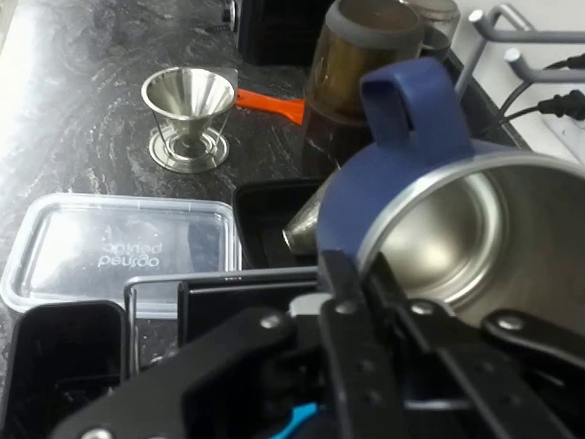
Looking through the camera, the point at (354,208) is about seventeen centimetres away.
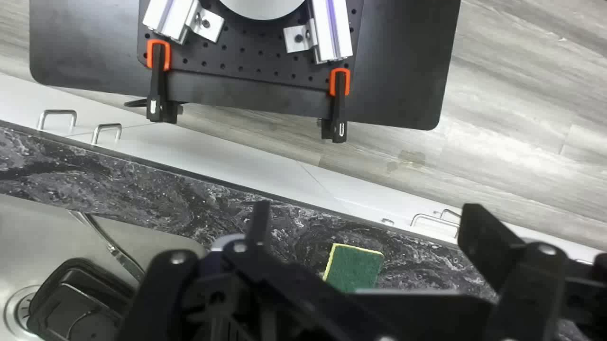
Looking through the camera, the point at (271,97) is about fifty-three centimetres away.
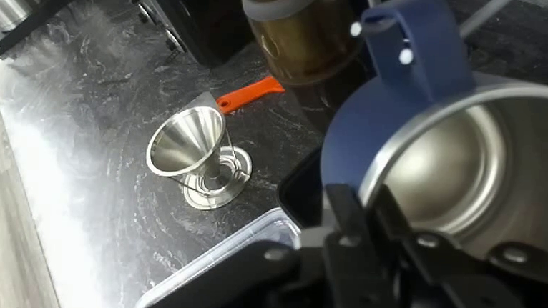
Looking through the camera, the point at (323,130) is about sixty-two centimetres away.
